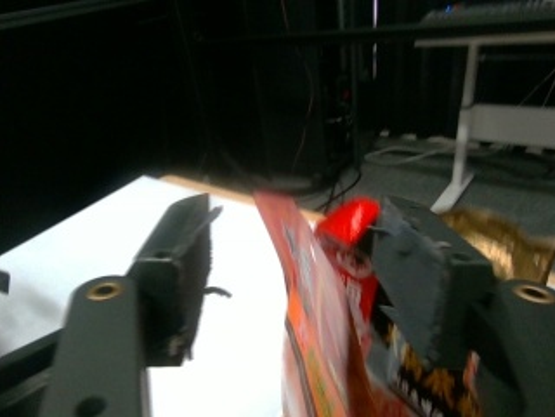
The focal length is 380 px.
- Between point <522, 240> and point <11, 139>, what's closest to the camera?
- Point <522, 240>.
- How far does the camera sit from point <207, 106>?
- 1.70 m.
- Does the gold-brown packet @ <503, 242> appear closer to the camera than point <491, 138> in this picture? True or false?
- True.
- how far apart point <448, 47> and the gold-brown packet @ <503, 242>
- 2.03 m.
